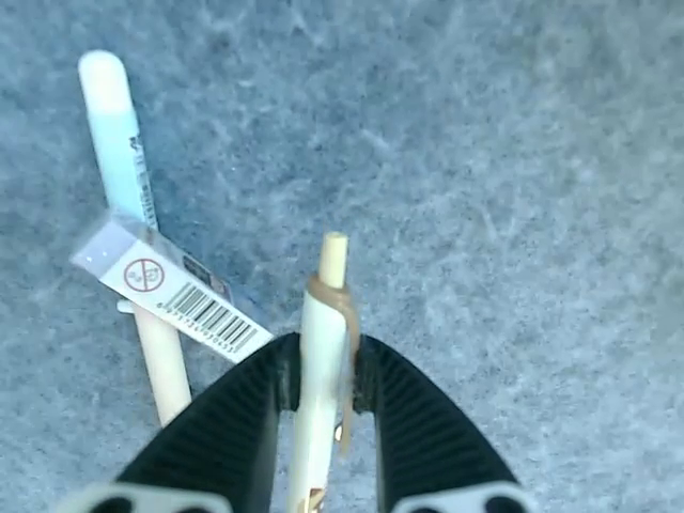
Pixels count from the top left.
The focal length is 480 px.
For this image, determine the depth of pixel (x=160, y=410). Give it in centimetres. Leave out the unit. 17.6
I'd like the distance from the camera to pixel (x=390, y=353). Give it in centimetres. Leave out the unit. 12.0
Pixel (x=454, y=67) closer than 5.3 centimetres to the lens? nope
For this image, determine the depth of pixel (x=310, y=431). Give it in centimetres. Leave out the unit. 12.5
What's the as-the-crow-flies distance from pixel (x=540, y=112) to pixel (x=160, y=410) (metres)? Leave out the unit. 0.160
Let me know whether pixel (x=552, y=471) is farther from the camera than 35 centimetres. nope
